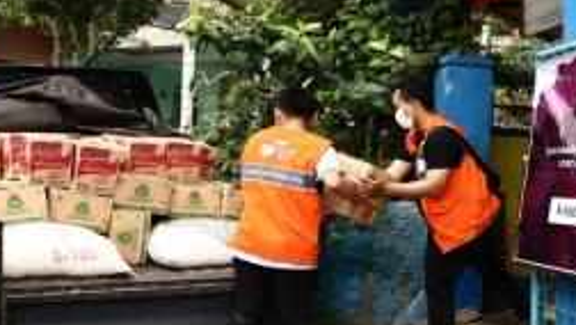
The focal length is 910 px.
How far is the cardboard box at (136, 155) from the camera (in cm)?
559.0
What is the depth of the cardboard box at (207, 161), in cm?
586.9
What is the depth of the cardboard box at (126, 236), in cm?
528.9
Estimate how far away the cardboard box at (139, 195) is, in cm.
543.0
